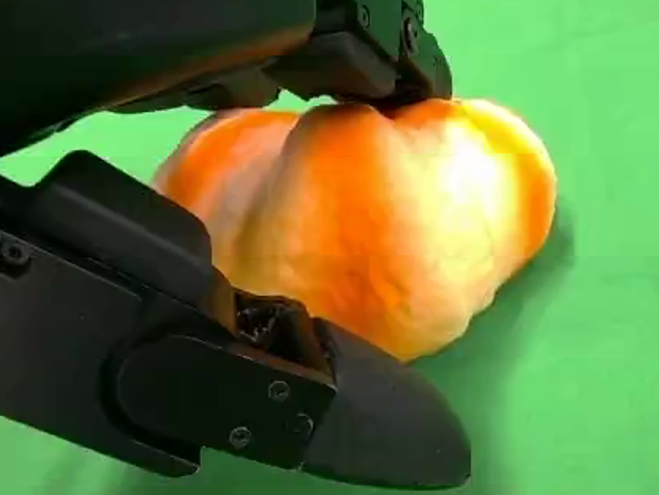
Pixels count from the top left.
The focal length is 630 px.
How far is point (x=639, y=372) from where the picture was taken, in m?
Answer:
0.139 metres
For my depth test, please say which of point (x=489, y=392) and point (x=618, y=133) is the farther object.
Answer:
Point (x=618, y=133)
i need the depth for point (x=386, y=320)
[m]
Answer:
0.130 metres
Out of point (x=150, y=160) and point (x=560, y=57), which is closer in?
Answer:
Point (x=560, y=57)
